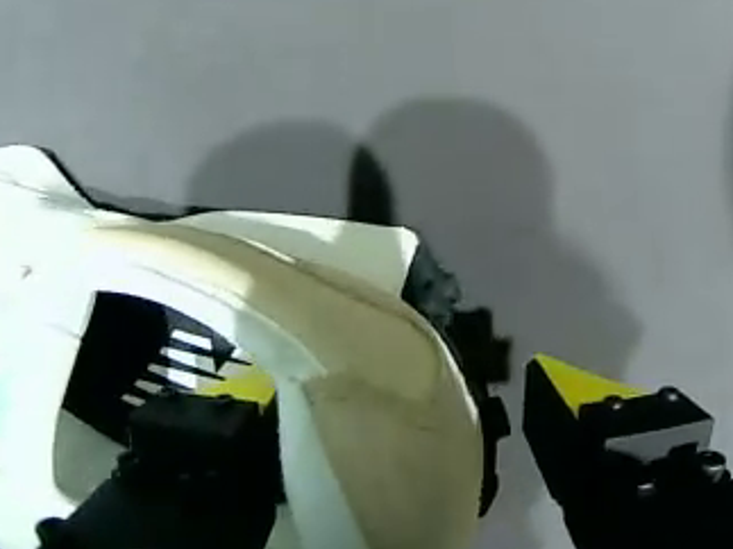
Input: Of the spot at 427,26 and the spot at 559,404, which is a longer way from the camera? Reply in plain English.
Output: Comparing the spot at 427,26 with the spot at 559,404, the object at greater depth is the spot at 427,26.
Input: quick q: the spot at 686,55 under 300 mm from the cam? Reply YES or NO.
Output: YES
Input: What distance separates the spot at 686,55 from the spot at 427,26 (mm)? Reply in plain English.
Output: As the crow flies, the spot at 686,55 to the spot at 427,26 is 109 mm.
